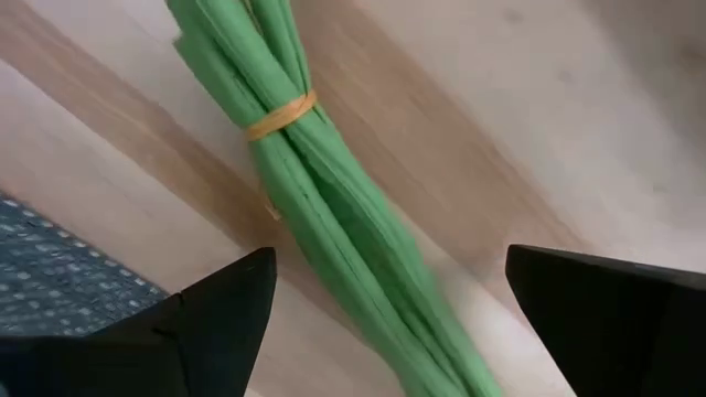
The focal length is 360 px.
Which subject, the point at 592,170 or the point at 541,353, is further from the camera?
the point at 541,353

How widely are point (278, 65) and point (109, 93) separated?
51 millimetres

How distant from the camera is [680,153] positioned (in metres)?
0.106

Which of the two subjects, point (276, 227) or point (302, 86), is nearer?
point (302, 86)

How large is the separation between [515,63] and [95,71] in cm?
11.3

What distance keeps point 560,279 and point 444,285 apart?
4.1 centimetres

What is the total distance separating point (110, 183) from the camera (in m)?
0.104

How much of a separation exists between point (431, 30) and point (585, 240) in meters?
0.082

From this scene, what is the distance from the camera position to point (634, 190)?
10.9 cm

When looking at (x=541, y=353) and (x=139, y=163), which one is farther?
(x=541, y=353)

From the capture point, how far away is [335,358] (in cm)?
12.6

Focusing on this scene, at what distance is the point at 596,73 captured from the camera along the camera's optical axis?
3.86 inches

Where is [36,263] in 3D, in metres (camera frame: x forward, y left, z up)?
(0.109, 0.100, -0.020)

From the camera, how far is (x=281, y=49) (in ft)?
0.279

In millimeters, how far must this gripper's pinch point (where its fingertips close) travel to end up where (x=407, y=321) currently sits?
21

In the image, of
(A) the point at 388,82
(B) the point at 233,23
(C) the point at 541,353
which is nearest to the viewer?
(B) the point at 233,23

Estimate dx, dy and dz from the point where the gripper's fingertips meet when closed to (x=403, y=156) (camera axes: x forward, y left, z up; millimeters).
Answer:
(-5, -2, 30)

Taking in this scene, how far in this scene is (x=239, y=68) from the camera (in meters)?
0.081

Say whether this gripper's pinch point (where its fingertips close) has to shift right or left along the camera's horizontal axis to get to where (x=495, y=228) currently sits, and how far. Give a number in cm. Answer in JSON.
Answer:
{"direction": "right", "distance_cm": 3.2}

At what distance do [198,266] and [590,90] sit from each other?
0.128m

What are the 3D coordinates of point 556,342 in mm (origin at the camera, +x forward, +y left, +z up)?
(85, -47, -35)

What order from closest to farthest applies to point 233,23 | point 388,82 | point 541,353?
1. point 233,23
2. point 388,82
3. point 541,353

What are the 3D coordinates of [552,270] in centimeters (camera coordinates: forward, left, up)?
(8.6, -4.6, -1.8)

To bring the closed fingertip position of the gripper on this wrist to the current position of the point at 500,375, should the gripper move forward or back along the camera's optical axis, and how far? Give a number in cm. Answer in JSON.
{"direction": "forward", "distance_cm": 2.1}

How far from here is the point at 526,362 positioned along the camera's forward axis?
0.129m

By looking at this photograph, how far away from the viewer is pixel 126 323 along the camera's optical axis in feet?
0.202

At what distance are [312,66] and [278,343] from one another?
0.300ft
